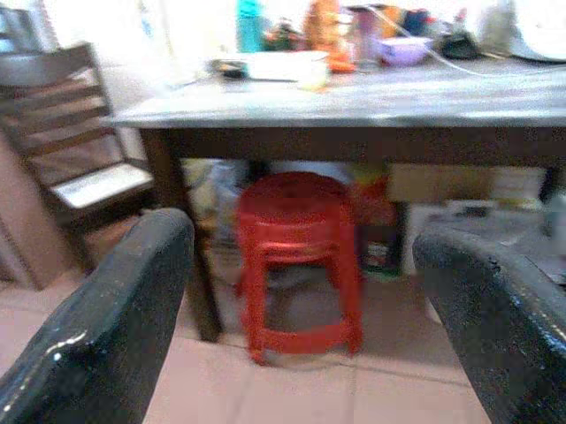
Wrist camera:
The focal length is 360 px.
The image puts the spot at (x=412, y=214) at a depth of 45 inches.
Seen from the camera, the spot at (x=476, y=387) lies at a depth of 3 inches.
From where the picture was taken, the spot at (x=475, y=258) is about 3 inches away.
